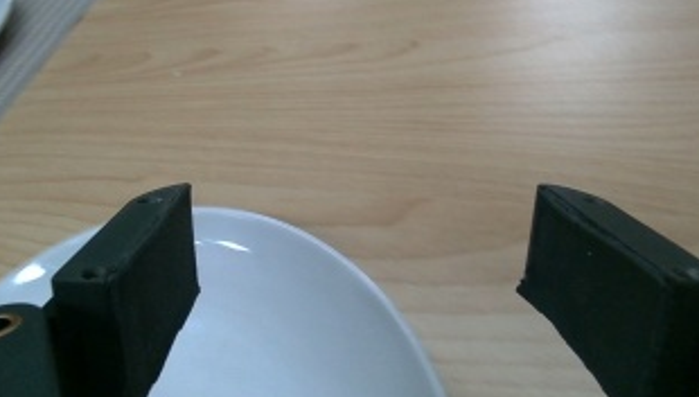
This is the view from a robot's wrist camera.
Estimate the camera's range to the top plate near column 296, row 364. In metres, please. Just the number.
0.162

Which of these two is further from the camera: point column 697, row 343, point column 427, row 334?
point column 427, row 334

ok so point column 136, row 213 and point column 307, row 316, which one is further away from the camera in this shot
point column 307, row 316

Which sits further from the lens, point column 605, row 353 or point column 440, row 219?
point column 440, row 219

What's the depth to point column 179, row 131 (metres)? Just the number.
0.249

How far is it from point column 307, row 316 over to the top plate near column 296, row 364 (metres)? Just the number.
0.016

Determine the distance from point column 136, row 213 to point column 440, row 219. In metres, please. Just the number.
0.127

